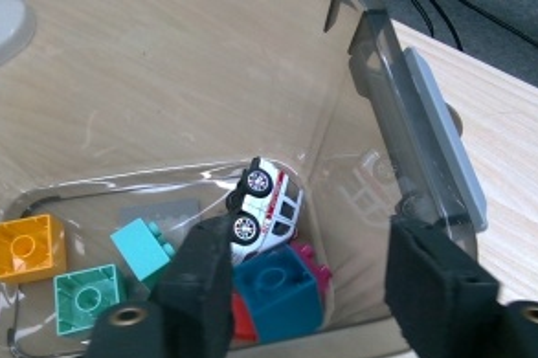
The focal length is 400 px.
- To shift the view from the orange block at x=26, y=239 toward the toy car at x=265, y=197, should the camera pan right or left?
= right
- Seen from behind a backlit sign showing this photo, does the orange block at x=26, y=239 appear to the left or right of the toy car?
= right
